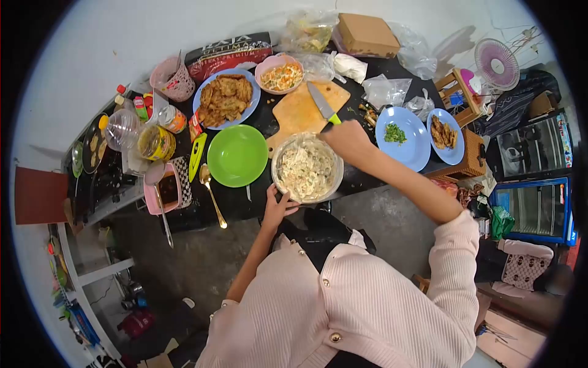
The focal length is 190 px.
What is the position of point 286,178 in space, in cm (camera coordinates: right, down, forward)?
(-3.3, -3.0, 52.1)

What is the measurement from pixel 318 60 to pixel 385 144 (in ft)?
1.206

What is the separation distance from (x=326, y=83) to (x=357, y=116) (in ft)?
0.482

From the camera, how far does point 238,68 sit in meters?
0.516

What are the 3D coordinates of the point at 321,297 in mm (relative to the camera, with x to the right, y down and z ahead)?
(27, 126, 193)

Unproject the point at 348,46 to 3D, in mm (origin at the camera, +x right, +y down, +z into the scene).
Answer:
(168, -475, 480)

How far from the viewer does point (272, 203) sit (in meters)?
0.442

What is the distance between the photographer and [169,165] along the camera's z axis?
1.582 ft

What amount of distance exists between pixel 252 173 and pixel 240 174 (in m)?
0.034

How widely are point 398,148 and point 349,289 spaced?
505 mm

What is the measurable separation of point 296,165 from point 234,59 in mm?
414

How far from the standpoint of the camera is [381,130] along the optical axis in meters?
0.531

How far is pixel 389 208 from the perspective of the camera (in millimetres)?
1344

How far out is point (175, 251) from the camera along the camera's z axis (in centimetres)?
125.0

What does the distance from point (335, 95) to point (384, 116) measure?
0.170m

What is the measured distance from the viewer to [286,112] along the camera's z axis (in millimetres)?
525

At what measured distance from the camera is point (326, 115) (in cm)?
53.0

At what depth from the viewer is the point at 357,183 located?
0.544 m
